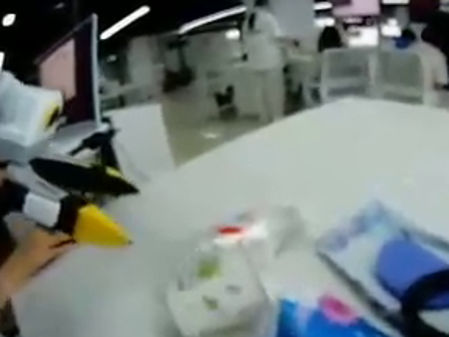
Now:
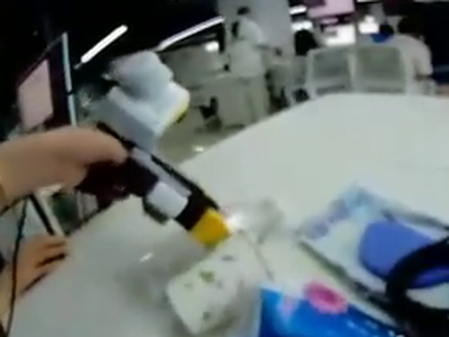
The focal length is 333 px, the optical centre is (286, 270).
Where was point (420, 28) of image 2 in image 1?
[440, 39]
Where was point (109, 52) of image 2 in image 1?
[129, 32]
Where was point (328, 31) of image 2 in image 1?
[351, 31]
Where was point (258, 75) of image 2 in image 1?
[275, 68]
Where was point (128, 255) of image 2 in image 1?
[141, 247]
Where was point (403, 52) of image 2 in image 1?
[423, 59]
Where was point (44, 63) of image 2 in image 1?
[70, 42]
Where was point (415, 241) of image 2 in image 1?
[430, 263]
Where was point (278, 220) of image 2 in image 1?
[299, 229]
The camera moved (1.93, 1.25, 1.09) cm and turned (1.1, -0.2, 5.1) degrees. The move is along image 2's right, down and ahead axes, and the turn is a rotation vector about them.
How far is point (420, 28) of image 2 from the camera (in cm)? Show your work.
Match in image 1: (440, 39)
Lens distortion: too large to triangulate
Depth ≈ 201.5 cm
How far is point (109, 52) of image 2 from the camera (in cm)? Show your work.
Match in image 1: (129, 32)
Lens distortion: too large to triangulate
Depth ≈ 397.2 cm
